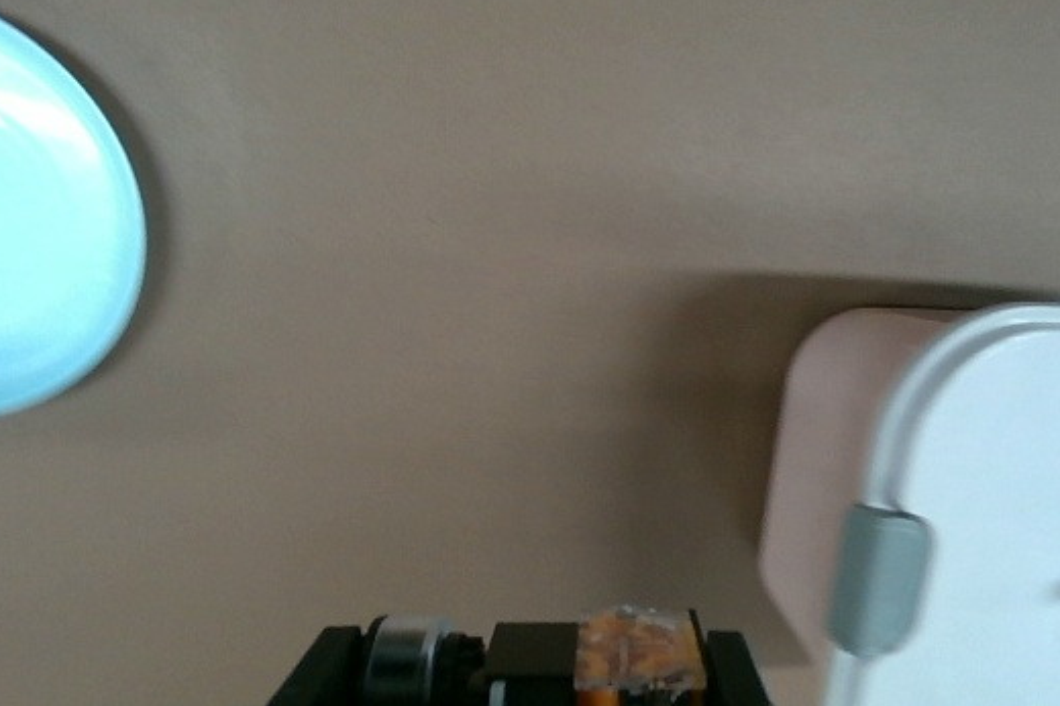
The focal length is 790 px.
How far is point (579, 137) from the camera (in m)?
0.408
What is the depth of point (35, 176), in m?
0.354
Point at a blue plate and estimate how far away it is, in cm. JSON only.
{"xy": [33, 213], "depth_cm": 35.9}
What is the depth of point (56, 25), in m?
0.349
